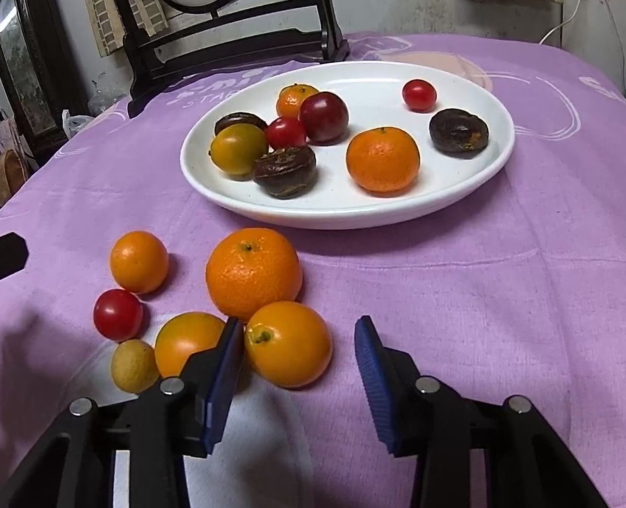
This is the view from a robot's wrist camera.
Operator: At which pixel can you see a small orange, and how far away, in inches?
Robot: 288,344, 4.4 inches
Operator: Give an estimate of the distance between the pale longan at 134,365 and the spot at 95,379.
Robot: 1.9 inches
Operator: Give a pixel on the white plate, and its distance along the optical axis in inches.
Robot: 487,176, 5.6 inches
